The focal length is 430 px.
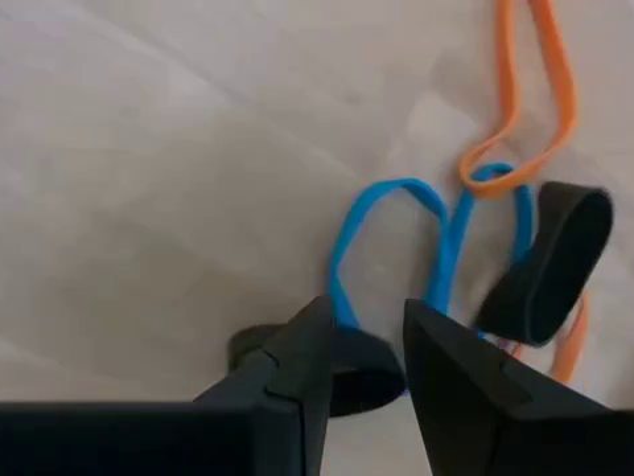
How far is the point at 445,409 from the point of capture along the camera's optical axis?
79 millimetres

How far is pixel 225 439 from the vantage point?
3.6 centimetres

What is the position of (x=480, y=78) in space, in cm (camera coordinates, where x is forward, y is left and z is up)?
(13.4, -5.2, 5.1)

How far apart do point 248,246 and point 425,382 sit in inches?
2.66

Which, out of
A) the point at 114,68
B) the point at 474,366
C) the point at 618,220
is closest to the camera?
the point at 474,366

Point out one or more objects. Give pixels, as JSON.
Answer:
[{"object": "orange band", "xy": [542, 91]}, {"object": "blue band", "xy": [390, 217]}, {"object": "black band", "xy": [547, 265]}]

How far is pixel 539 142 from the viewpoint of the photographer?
13.9cm

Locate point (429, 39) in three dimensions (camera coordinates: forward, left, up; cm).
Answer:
(13.0, -3.5, 6.1)

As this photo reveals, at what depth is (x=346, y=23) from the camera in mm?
125

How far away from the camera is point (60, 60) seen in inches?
4.54

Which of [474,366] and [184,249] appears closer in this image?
[474,366]

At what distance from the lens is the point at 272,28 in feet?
0.401

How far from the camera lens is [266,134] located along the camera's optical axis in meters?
0.127

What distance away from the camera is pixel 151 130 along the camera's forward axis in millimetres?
122

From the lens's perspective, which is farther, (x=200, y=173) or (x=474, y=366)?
(x=200, y=173)

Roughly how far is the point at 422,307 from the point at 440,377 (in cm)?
2.0

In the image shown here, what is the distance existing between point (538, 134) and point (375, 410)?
0.359ft

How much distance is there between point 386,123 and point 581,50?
0.235 feet
